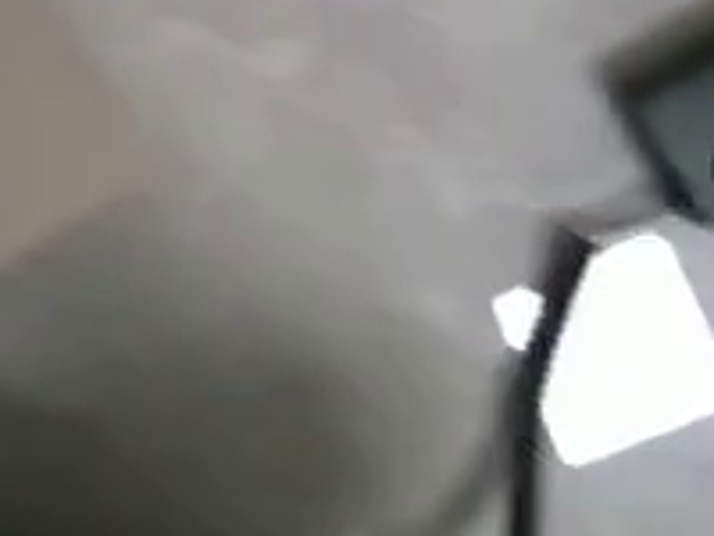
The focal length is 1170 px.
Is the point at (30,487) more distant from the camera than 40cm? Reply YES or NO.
YES
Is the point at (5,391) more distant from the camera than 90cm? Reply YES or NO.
NO
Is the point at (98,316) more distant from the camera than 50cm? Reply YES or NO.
YES
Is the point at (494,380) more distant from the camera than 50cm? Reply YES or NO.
YES
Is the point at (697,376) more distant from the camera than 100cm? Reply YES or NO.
NO
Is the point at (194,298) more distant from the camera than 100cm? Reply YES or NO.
NO
